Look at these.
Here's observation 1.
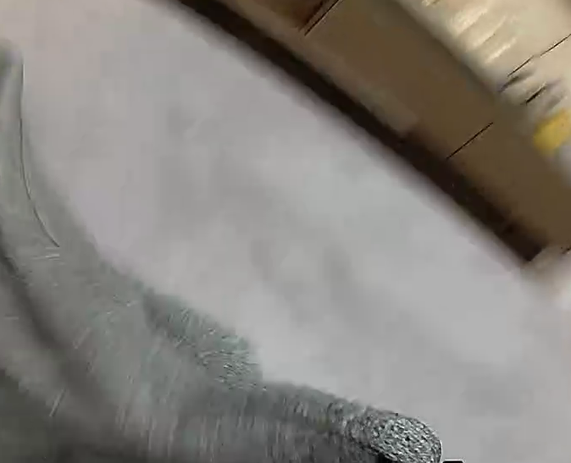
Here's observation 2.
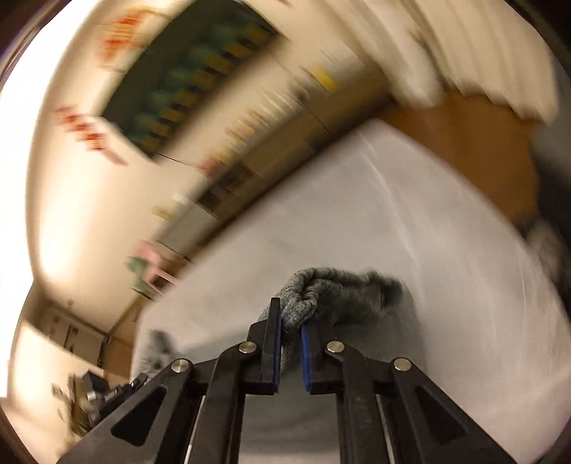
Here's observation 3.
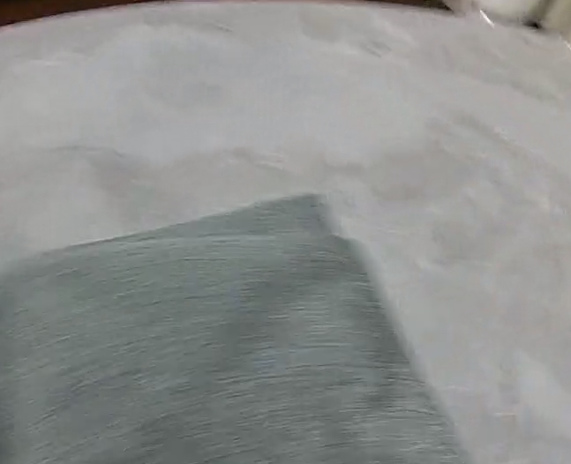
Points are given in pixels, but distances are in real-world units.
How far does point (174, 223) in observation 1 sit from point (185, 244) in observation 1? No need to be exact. 2 cm
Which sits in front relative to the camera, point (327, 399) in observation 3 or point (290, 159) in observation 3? Point (327, 399) in observation 3
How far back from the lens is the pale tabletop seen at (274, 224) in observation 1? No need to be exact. 41 cm
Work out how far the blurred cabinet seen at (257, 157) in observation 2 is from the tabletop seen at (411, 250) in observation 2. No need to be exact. 145 cm
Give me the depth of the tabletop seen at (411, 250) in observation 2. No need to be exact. 30 cm
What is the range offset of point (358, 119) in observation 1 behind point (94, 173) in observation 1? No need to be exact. 130 cm
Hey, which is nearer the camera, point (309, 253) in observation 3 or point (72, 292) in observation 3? Point (72, 292) in observation 3
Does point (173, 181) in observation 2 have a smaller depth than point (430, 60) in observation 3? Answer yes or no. No
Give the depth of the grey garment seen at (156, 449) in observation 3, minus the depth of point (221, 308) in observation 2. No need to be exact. -32 cm
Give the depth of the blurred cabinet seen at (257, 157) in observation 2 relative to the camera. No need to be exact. 153 cm
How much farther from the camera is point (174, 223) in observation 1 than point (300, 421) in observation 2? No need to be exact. 12 cm
